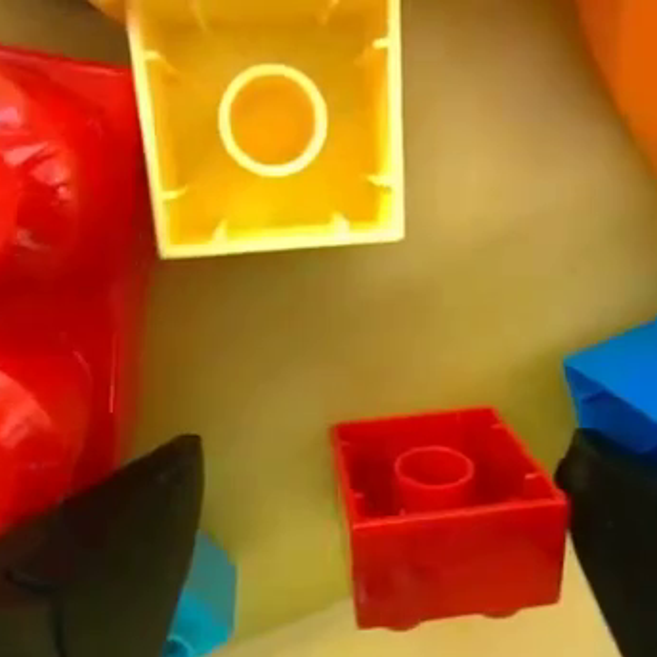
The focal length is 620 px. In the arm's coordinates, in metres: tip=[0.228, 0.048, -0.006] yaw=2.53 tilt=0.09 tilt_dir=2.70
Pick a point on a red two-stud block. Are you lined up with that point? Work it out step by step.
Red two-stud block: at (457, 508)
Where the gripper would land: (381, 457)
Offset right in the picture ≈ 0.008 m
Offset up in the picture ≈ 0.002 m
Picture right, in the arm's axes = (cos(yaw), sin(yaw)) = (cos(2.53), sin(2.53)) = (-0.819, 0.574)
Picture up, in the arm's axes = (-sin(yaw), cos(yaw)) = (-0.574, -0.819)
Move = offset right · picture right + offset up · picture up = 0.008 · (-0.819, 0.574) + 0.002 · (-0.574, -0.819) = (-0.008, 0.003) m
New position = tip + move = (0.228, 0.048) + (-0.008, 0.003) = (0.220, 0.051) m
Distance to move = √((-0.008)² + 0.003²) = 0.009 m
Lined up (within 0.02 m)? 0.009 < 0.02, so yes
